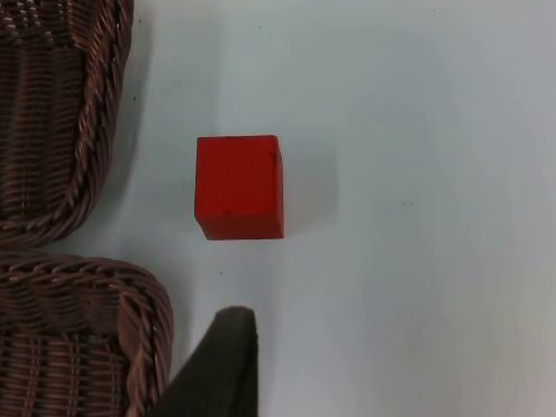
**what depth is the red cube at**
15 inches.

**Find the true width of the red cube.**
2 inches.

